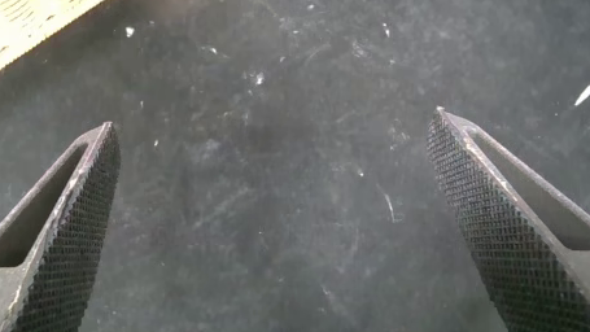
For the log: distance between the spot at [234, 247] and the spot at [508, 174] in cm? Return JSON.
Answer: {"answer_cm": 16.8}
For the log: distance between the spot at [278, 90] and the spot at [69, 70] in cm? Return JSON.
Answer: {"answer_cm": 13.3}
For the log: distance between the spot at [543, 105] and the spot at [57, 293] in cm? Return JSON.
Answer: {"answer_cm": 32.7}
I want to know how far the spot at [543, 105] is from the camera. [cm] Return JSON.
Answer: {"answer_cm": 31.2}
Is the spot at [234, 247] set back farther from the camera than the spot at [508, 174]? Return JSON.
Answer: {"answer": true}
